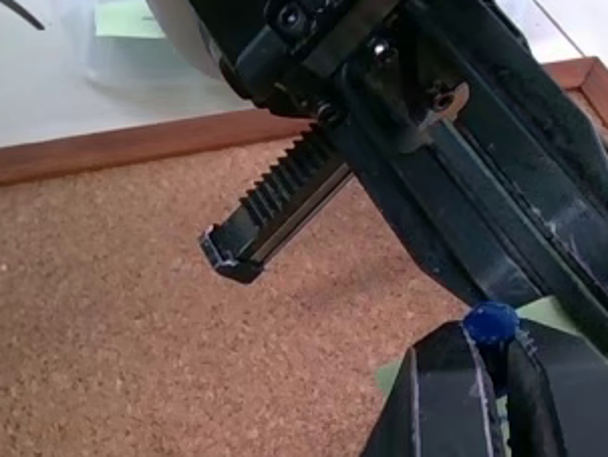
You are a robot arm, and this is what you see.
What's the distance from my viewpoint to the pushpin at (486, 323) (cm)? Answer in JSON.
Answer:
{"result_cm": 9.2}
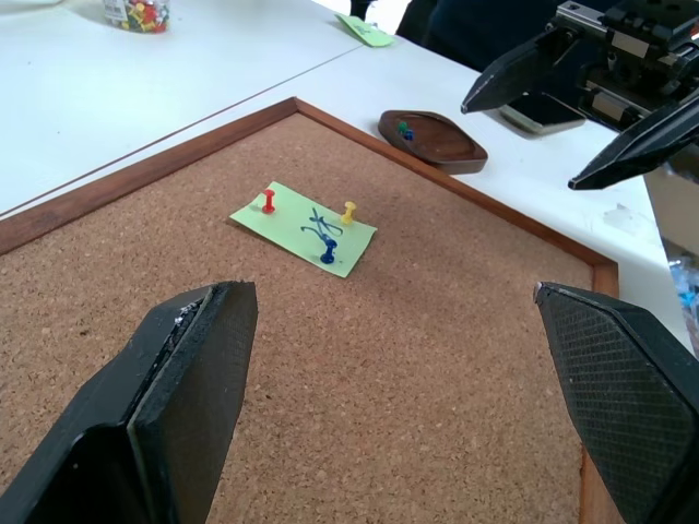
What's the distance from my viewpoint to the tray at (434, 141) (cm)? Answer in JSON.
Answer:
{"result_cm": 40.8}
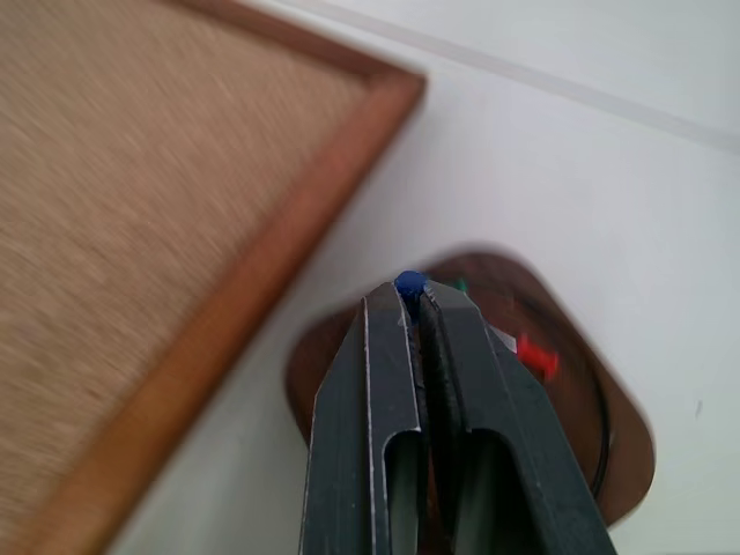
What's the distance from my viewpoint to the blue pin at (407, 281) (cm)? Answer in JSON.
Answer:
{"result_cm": 9.4}
